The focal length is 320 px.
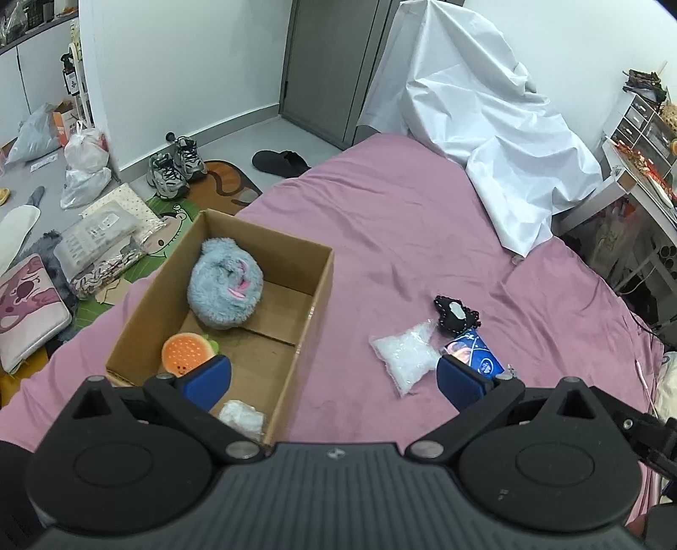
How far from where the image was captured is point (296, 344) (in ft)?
1.099

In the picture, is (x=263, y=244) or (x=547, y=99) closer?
(x=263, y=244)

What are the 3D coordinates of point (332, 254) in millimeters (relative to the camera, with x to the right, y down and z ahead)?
(-3, -26, 299)

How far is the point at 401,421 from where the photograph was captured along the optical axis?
306 mm

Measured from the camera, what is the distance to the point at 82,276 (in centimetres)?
72.4

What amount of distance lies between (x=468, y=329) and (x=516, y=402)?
0.309 m

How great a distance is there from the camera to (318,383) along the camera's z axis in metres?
0.322

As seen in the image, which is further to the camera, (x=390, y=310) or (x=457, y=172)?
(x=457, y=172)

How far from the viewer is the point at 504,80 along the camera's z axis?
613 mm

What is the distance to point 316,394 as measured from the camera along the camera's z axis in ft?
1.035

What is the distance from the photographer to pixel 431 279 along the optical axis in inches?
16.56

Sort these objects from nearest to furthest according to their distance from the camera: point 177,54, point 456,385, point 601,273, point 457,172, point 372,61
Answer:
1. point 456,385
2. point 457,172
3. point 601,273
4. point 177,54
5. point 372,61

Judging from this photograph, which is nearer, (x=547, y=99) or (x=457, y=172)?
(x=457, y=172)

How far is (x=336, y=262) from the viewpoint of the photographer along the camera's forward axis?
41.5 centimetres

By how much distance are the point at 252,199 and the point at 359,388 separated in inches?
36.83

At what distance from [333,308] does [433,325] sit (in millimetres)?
120

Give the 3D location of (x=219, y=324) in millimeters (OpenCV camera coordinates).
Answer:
(-111, 40, 289)

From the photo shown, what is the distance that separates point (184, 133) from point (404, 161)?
1065 mm

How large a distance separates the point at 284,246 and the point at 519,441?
0.938 feet

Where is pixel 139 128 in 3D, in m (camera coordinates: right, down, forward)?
(-0.771, -0.606, 0.957)

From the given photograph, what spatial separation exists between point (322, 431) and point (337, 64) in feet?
4.545

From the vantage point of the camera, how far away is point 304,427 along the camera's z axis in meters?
0.293

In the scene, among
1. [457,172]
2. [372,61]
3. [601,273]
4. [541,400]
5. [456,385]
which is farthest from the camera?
[372,61]
